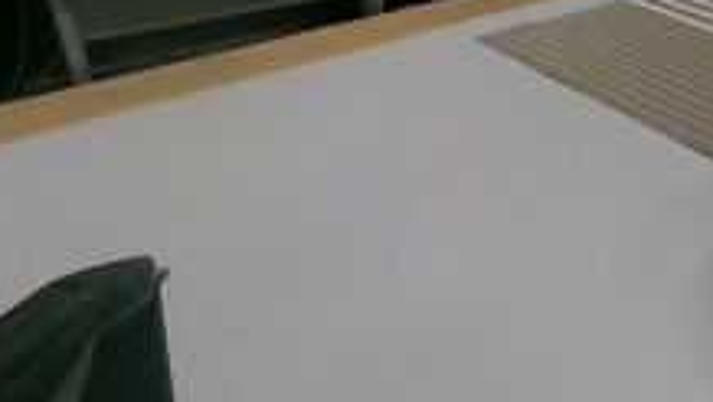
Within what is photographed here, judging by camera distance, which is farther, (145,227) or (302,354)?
(145,227)

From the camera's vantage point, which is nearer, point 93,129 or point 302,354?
point 302,354

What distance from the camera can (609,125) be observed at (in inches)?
15.57

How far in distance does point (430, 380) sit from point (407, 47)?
1.002 feet

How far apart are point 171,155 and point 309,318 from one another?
0.500 ft

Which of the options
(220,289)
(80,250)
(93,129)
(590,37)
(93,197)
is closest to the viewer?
(220,289)

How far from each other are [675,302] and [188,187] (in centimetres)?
23.4

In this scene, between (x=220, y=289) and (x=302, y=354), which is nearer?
(x=302, y=354)

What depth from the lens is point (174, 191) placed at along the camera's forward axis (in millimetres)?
362

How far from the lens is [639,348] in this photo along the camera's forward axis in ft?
0.836

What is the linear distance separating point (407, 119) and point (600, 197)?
0.412 feet

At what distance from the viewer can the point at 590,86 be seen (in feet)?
1.432

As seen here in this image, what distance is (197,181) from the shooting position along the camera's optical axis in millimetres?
369

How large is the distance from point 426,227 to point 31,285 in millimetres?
168

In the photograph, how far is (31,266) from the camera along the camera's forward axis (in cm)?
31.9

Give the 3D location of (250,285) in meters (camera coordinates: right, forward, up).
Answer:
(-0.043, 0.298, -0.035)

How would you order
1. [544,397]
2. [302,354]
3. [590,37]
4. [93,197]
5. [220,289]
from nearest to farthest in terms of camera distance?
[544,397] < [302,354] < [220,289] < [93,197] < [590,37]

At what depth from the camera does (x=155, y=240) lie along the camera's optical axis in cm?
32.8

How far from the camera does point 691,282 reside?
283 millimetres

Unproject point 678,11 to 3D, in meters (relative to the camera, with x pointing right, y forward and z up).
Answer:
(0.252, 0.540, 0.149)

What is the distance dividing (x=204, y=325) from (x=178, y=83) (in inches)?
9.38

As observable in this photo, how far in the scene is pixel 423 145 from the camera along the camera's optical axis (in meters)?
0.387

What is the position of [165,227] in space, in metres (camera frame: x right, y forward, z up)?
(-0.086, 0.336, -0.013)
